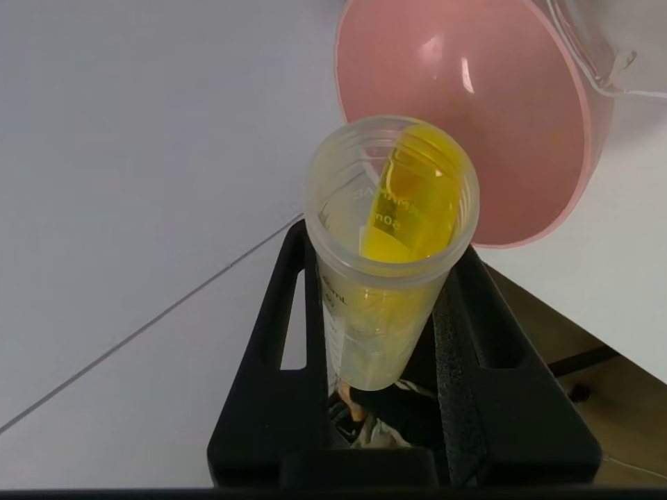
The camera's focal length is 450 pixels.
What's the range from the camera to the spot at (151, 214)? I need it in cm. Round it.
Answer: Approximately 30 cm
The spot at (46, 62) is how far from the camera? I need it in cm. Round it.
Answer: Approximately 21 cm
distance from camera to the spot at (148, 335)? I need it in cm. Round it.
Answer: Approximately 36 cm
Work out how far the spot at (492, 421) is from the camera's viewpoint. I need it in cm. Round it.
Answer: Approximately 7 cm
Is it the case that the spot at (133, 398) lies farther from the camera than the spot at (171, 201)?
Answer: Yes
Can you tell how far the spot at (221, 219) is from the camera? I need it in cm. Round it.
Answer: Approximately 35 cm
